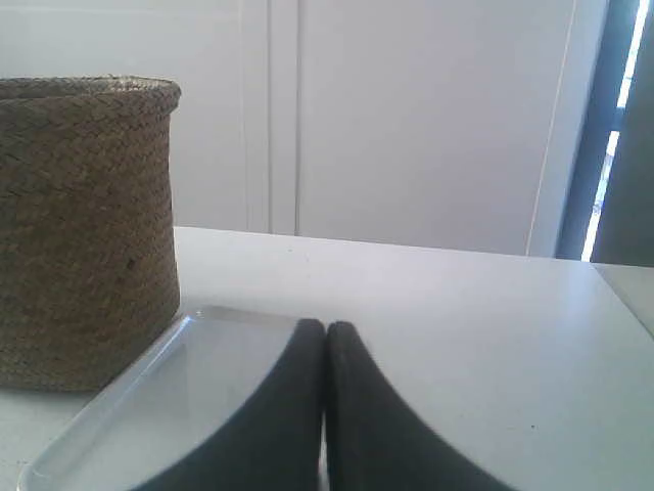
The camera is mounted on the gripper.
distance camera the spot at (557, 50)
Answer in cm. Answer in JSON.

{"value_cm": 88}

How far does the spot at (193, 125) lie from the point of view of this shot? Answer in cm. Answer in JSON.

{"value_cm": 102}

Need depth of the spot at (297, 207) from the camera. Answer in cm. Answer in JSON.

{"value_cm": 105}

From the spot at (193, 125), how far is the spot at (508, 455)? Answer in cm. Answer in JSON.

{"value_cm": 85}

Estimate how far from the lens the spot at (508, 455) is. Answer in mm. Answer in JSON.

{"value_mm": 370}

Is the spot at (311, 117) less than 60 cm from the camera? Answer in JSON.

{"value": false}

